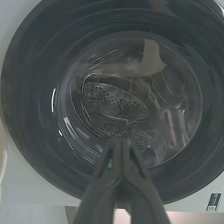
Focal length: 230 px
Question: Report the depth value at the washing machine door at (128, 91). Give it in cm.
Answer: 50.2

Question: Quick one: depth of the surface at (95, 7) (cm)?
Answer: 36.4

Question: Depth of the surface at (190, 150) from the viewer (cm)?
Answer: 49.6

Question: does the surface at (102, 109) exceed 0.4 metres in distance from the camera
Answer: yep

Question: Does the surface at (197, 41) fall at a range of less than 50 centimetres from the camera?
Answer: yep

